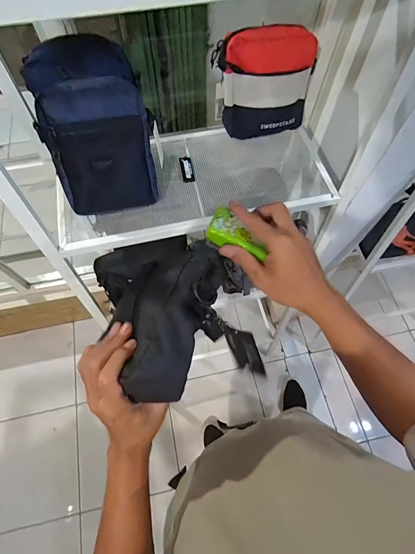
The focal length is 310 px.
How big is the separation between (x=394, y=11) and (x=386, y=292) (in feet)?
4.544

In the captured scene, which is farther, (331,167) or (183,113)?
(183,113)

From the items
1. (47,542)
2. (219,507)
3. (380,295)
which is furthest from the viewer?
(380,295)

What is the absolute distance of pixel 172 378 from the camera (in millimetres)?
304

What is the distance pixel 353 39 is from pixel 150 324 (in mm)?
639

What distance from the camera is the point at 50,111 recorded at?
0.453m

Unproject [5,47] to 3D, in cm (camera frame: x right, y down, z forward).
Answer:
(-32.2, -36.4, 49.5)

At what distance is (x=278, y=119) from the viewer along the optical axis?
2.088ft

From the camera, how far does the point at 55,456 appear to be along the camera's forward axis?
1.383m

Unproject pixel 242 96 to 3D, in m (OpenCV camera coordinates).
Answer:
(0.068, -0.349, 0.603)

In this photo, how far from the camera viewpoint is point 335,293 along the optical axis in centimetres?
36.8

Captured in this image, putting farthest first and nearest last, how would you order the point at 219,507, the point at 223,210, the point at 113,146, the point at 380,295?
the point at 380,295
the point at 113,146
the point at 223,210
the point at 219,507

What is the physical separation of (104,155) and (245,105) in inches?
11.86

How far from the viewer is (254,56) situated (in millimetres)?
549

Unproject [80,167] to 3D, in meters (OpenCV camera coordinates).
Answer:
(-0.208, -0.179, 0.508)

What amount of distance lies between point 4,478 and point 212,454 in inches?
52.68

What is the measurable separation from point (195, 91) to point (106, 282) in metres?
0.722

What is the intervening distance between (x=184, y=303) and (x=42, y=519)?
151.7 centimetres

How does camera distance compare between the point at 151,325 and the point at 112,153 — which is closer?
the point at 151,325

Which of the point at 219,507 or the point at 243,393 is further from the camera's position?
the point at 243,393

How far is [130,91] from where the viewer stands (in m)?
0.473

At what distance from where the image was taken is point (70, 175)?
520 millimetres

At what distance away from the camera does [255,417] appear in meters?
1.367
